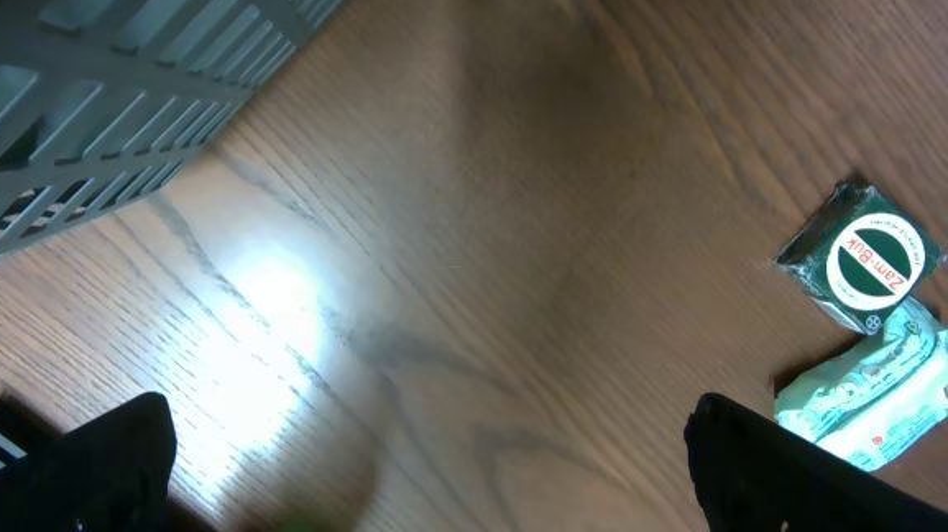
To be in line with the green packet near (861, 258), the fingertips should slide twenty-five centimetres right.
